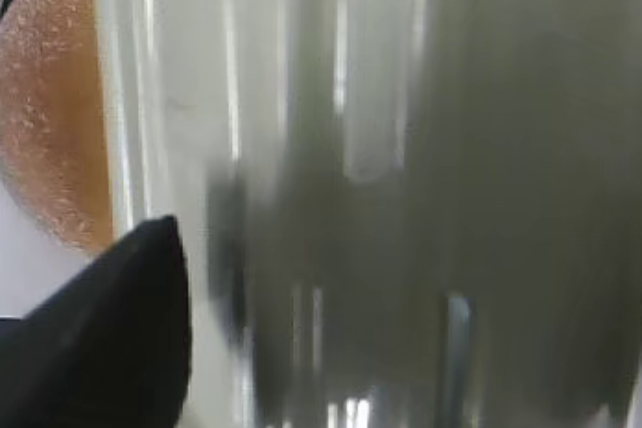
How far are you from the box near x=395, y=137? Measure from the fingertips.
Approx. 4.5 centimetres.
